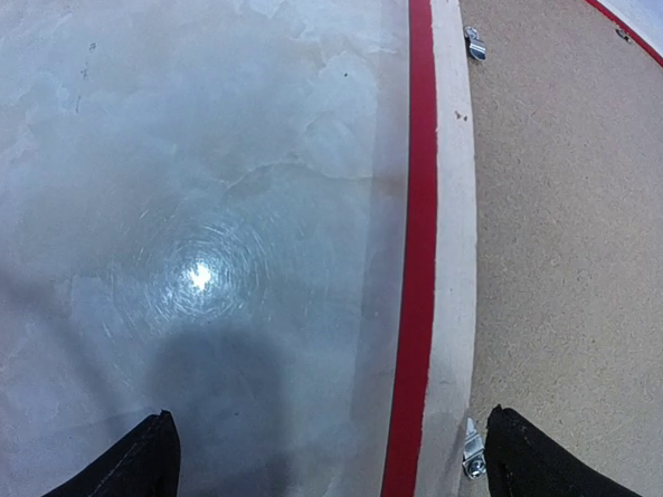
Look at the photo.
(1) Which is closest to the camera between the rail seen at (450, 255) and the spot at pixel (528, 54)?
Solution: rail seen at (450, 255)
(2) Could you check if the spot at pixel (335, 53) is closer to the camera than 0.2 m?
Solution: yes
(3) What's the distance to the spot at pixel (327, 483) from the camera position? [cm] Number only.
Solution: 10.7
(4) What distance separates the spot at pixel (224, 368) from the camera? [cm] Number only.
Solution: 10.7
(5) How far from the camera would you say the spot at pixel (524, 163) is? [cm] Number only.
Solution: 14.7
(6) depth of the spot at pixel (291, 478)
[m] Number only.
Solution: 0.105
